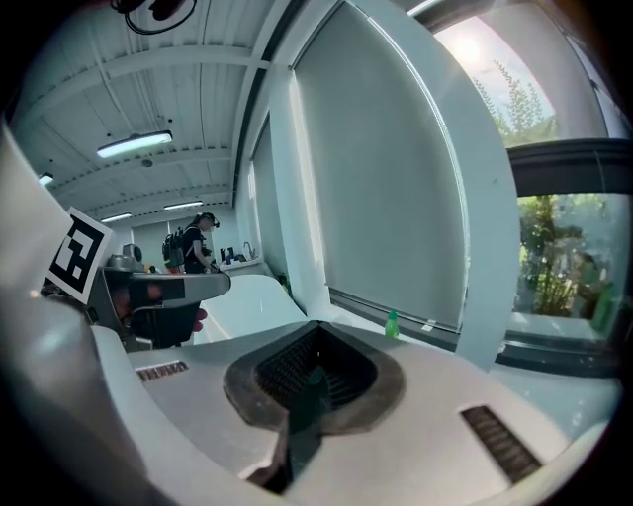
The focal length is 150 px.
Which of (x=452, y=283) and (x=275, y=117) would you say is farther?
(x=275, y=117)

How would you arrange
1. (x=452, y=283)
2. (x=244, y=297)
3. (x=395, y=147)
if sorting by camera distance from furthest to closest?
(x=244, y=297), (x=395, y=147), (x=452, y=283)

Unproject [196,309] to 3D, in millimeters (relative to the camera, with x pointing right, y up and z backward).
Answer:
(-167, -80, -166)

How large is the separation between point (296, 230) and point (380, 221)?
0.500 m

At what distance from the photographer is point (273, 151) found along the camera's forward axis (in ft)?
3.152

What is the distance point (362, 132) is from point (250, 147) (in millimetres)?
2179

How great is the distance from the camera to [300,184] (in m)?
0.890

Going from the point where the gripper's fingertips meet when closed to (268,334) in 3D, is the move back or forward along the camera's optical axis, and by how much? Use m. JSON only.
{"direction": "back", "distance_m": 0.022}

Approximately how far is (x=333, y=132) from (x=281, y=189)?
0.473 m

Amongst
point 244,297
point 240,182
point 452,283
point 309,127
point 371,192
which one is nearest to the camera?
point 452,283

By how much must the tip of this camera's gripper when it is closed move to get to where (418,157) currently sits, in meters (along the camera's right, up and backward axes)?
(0.327, 0.351, -0.262)

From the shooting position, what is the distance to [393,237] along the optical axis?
1.700ft

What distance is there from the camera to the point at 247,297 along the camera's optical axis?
1.025 metres

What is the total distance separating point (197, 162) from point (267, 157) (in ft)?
6.428

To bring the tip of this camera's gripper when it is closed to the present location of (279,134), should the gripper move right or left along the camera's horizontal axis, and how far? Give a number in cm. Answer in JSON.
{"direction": "left", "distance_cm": 25.0}

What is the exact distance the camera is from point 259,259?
172.2 centimetres

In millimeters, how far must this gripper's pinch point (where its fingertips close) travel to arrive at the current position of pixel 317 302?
914

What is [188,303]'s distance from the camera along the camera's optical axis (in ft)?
0.501

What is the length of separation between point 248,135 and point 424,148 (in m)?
2.297

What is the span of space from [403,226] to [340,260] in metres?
0.401

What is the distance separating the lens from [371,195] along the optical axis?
56.3 centimetres

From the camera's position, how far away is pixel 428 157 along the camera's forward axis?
0.343m

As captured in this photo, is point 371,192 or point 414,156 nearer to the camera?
point 414,156

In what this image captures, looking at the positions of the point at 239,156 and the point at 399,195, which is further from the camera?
the point at 239,156

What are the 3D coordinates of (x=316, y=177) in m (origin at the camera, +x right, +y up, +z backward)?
(0.000, 0.457, -0.851)

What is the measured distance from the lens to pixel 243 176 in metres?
2.439

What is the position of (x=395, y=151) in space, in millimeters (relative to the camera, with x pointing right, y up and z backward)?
(273, 353, -429)
